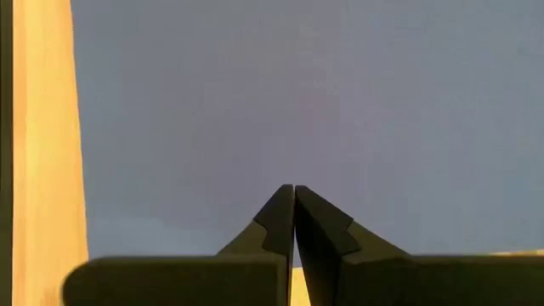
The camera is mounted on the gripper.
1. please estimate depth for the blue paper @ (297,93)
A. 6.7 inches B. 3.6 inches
A.
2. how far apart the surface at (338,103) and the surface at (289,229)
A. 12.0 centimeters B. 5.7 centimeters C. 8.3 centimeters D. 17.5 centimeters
A.
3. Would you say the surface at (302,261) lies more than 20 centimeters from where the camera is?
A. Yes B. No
B.
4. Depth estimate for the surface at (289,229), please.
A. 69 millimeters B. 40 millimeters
A.
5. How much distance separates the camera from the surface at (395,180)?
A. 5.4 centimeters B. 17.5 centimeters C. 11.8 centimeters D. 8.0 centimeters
B.
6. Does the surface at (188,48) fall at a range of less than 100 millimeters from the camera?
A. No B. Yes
A.
